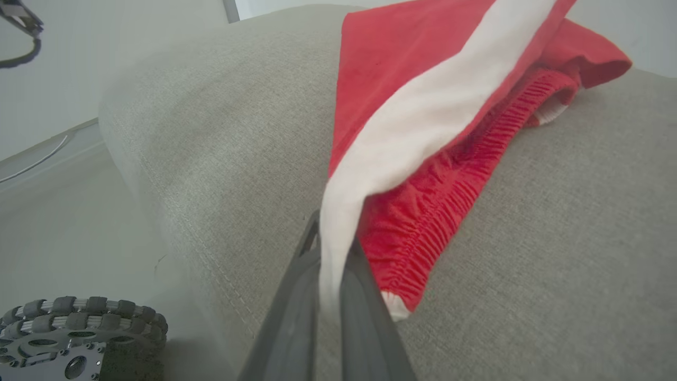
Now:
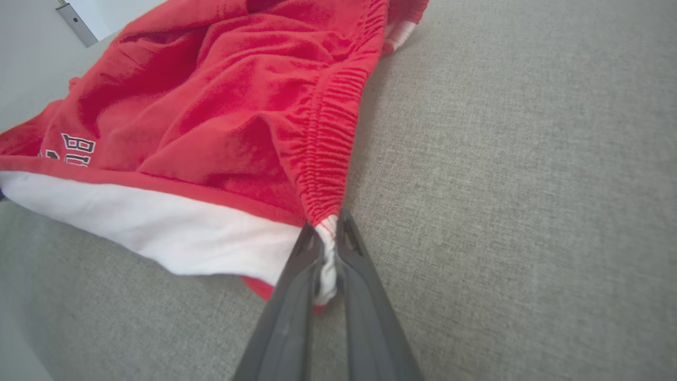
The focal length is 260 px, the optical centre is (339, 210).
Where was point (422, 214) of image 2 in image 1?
[627, 269]
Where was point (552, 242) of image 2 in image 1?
out of view
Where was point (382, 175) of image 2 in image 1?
[588, 224]
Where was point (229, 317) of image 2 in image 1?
[436, 295]
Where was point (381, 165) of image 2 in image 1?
[587, 215]
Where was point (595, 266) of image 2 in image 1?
out of view
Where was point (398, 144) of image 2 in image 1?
[603, 202]
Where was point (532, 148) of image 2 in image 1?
out of view
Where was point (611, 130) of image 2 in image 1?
out of view
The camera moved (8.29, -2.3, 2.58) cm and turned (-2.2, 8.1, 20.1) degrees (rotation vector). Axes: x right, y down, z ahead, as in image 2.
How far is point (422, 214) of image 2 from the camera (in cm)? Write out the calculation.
Match in image 1: (627, 269)
Lens distortion: too large to triangulate
Estimated depth ~ 10.6 cm
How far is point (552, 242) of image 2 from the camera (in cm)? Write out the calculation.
Match in image 1: out of view, so can't triangulate
Estimated depth ~ 9.1 cm
